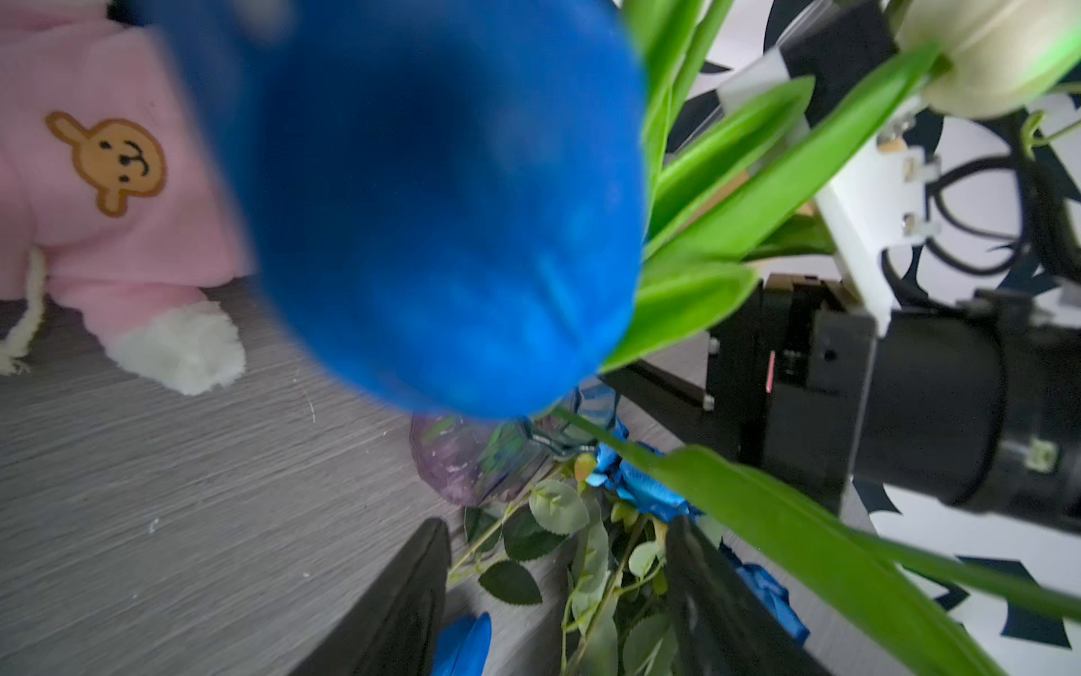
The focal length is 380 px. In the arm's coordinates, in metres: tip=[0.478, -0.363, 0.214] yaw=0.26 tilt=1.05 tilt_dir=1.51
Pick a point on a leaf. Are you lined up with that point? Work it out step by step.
Leaf: at (508, 581)
Spot straight below the gripper: (407, 544)
Gap right in the image ≈ 0.065 m
Gap up in the image ≈ -0.020 m
Image right, in the arm's axes = (cos(yaw), sin(yaw)) = (cos(0.26), sin(0.26)) = (0.966, 0.257)
Image up, in the arm's axes = (-sin(yaw), cos(yaw)) = (-0.257, 0.966)
Move = gap right × image right + gap up × image up = 0.065 × (0.966, 0.257) + (-0.020) × (-0.257, 0.966) = (0.068, -0.003) m
Goal = tip + move = (0.478, -0.363) + (0.068, -0.003) = (0.546, -0.366) m
Length of the move = √(0.068² + (-0.003)²) = 0.068 m
Lined up (within 0.02 m)? 0.068 ≥ 0.02, so no
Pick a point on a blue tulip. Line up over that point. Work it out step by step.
Blue tulip: at (463, 644)
Spot straight below the gripper: (407, 544)
Gap right in the image ≈ 0.036 m
Gap up in the image ≈ -0.048 m
Image right, in the arm's axes = (cos(yaw), sin(yaw)) = (cos(0.26), sin(0.26)) = (0.966, 0.257)
Image up, in the arm's axes = (-sin(yaw), cos(yaw)) = (-0.257, 0.966)
Move = gap right × image right + gap up × image up = 0.036 × (0.966, 0.257) + (-0.048) × (-0.257, 0.966) = (0.047, -0.037) m
Goal = tip + move = (0.478, -0.363) + (0.047, -0.037) = (0.525, -0.400) m
Length of the move = √(0.047² + (-0.037)²) = 0.060 m
Lined up to begin with (within 0.02 m)? 0.060 ≥ 0.02, so no
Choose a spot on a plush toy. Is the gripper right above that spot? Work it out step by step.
Plush toy: at (118, 228)
Spot straight below the gripper: (407, 544)
Gap right in the image ≈ -0.163 m
Gap up in the image ≈ 0.119 m
Image right, in the arm's axes = (cos(yaw), sin(yaw)) = (cos(0.26), sin(0.26)) = (0.966, 0.257)
Image up, in the arm's axes = (-sin(yaw), cos(yaw)) = (-0.257, 0.966)
Move = gap right × image right + gap up × image up = -0.163 × (0.966, 0.257) + 0.119 × (-0.257, 0.966) = (-0.188, 0.073) m
Goal = tip + move = (0.478, -0.363) + (-0.188, 0.073) = (0.290, -0.290) m
Length of the move = √((-0.188)² + 0.073²) = 0.202 m
Lined up (within 0.02 m)? 0.202 ≥ 0.02, so no
